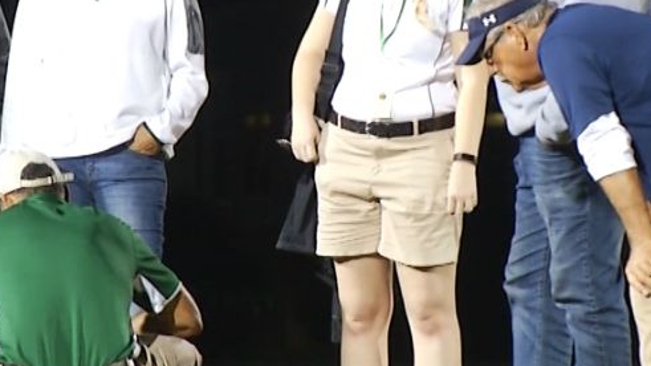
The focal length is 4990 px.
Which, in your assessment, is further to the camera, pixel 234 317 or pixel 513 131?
pixel 234 317

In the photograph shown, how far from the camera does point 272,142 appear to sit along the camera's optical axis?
4575 centimetres

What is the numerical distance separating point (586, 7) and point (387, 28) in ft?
5.12

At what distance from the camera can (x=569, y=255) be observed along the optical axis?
14163 millimetres

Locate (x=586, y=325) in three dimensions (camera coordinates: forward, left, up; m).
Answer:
(14.12, -0.74, -0.40)

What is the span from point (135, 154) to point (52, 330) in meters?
2.07

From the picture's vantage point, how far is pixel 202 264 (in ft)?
144

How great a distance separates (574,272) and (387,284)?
1355 mm

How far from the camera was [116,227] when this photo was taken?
44.5 feet

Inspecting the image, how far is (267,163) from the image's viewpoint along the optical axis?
4566cm

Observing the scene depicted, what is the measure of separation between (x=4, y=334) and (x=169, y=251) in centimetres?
2938

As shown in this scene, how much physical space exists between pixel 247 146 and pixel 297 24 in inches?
49.0

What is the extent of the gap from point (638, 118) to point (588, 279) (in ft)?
2.67

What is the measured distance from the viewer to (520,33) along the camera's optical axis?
44.2 ft

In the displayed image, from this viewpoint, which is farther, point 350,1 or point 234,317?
point 234,317

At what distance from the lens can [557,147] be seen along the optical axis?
14319 millimetres

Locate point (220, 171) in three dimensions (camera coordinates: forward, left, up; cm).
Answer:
(4565, 96, 10)

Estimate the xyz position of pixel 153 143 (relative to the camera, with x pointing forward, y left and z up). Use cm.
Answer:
(1526, 53, 12)

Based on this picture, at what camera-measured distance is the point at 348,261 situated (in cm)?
1517

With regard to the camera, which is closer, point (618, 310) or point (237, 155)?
point (618, 310)

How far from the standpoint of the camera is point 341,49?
1521 centimetres
